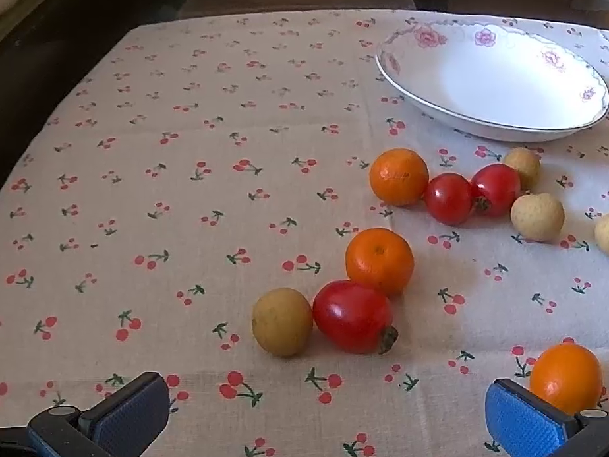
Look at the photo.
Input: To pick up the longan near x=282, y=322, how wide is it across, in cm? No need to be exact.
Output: 3 cm
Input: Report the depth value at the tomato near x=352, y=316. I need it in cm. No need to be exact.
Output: 21 cm
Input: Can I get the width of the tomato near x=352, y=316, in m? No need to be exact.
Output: 0.03 m
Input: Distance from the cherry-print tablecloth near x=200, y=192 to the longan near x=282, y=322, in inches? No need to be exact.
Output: 5 in
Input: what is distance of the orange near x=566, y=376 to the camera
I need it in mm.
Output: 187 mm
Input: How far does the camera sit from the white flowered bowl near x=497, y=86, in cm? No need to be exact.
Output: 38 cm
